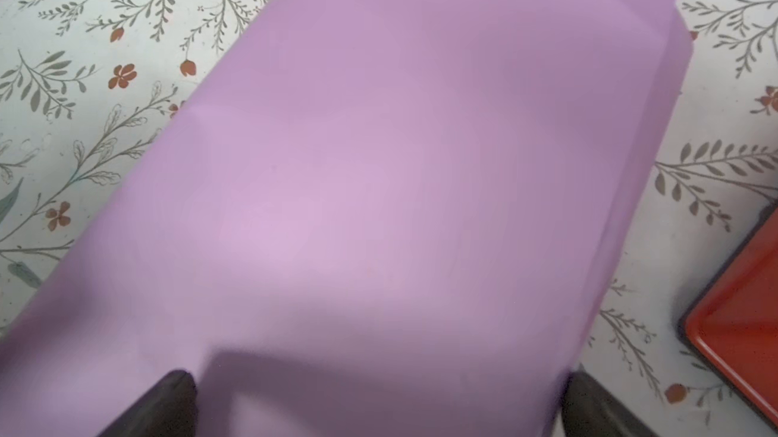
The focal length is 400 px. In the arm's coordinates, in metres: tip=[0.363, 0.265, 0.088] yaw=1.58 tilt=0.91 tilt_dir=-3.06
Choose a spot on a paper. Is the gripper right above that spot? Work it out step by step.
Paper: at (354, 245)
Spot straight below the gripper: (398, 388)
Error right in the image ≈ -0.008 m
Error up in the image ≈ 0.033 m
Image right, in the arm's axes = (cos(yaw), sin(yaw)) = (cos(1.58), sin(1.58)) = (-0.009, 1.000)
Image up, in the arm's axes = (-sin(yaw), cos(yaw)) = (-1.000, -0.009)
Move = error right · image right + error up · image up = -0.008 · (-0.009, 1.000) + 0.033 · (-1.000, -0.009) = (-0.033, -0.008) m
Goal = tip + move = (0.363, 0.265) + (-0.033, -0.008) = (0.330, 0.257) m
Length of the move = √((-0.033)² + (-0.008)²) = 0.034 m
Lined up (within 0.02 m)? 0.034 ≥ 0.02, so no
